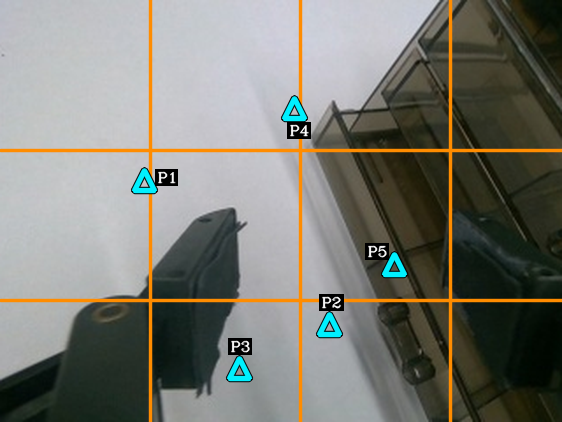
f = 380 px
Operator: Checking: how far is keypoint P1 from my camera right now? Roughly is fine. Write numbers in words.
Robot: eighteen centimetres
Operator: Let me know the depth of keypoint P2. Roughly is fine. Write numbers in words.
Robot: seventeen centimetres
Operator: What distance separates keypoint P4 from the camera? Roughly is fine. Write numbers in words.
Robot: twenty-two centimetres
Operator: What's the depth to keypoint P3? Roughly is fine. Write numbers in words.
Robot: fifteen centimetres
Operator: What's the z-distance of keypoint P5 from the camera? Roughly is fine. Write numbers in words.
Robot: nineteen centimetres
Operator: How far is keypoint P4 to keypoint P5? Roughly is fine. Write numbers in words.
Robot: ten centimetres
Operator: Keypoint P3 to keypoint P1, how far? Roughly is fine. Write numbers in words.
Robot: nine centimetres
